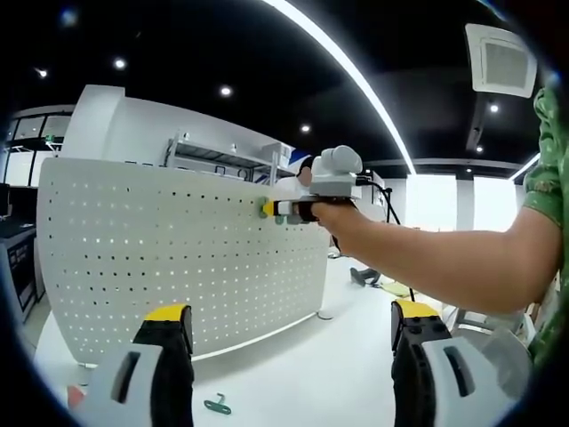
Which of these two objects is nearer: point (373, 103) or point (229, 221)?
point (229, 221)

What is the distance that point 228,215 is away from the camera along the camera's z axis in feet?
1.08

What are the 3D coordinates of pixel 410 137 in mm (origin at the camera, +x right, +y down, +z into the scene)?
(2594, -1724, 3140)

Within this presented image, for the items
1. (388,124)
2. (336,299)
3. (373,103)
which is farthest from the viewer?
(388,124)

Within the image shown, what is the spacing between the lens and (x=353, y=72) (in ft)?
4.58

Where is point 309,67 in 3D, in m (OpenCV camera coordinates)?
(0.270, -1.952, 1.847)

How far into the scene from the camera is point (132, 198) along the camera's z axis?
8.04 inches

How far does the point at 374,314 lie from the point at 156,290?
634 millimetres

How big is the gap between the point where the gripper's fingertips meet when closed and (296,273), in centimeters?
36.2

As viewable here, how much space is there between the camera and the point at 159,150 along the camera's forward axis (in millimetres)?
2030

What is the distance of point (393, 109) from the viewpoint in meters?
2.42

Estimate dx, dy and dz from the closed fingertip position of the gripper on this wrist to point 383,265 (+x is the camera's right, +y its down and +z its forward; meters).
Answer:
(0.118, 0.007, 0.080)

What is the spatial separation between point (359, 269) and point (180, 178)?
1154 millimetres

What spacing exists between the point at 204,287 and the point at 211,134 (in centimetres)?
294.7

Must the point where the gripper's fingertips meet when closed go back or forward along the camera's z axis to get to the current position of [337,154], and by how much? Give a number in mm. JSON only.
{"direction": "forward", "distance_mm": 119}

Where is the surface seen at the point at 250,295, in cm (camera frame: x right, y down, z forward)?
(-8.3, 16.6, 37.2)

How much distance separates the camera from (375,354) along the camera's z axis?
32.8cm

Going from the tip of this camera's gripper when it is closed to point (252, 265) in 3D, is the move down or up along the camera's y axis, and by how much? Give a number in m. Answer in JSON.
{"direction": "down", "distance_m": 0.047}

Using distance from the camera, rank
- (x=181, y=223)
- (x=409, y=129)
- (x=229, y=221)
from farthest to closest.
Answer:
(x=409, y=129) > (x=229, y=221) > (x=181, y=223)

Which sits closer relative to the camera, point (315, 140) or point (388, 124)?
point (388, 124)

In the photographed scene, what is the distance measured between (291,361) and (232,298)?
7.55 inches

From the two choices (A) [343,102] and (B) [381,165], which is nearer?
(A) [343,102]

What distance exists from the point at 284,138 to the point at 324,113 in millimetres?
1096

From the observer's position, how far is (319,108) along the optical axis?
285.5 cm

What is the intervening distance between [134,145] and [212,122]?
4.327 feet

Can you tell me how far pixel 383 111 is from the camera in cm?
204.8

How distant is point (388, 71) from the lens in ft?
5.30
